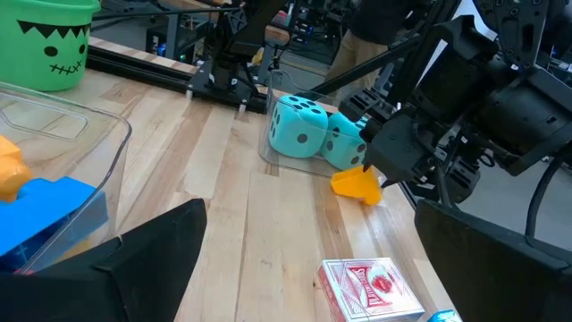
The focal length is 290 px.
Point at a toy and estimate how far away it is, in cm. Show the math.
Location: (357, 182)
Endpoints: (333, 174), (380, 190)
Apparent size = sqrt((380 - 333)^2 + (190 - 174)^2) = 50 px
Actual size ≈ 7.3 cm
Distance = focal length * actual size / apparent size = 290 * 7.3 / 50 = 42.3 cm
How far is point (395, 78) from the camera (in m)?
0.600
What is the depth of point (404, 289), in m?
0.298
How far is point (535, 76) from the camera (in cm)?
23.3
